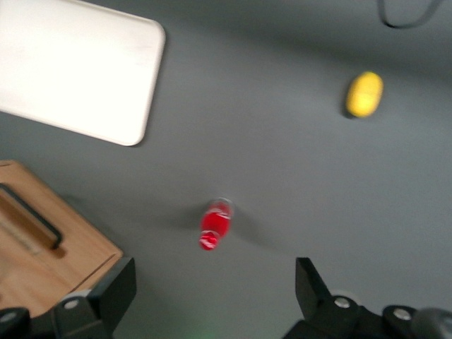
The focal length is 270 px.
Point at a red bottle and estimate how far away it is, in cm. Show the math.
Location: (215, 222)
Opposite edges: (201, 219), (228, 228)
Apparent size = √((228 − 201)² + (228 − 219)²) = 28 px
True size ≈ 5.3 cm
Depth = focal length × true size ÷ apparent size = 270 × 5.3 ÷ 28 = 51.1 cm
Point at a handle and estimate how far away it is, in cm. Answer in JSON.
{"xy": [58, 236], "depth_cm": 51.8}
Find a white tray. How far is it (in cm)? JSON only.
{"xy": [80, 61], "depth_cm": 59.1}
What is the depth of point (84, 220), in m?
0.651
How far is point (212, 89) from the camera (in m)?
0.585
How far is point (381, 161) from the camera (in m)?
0.589
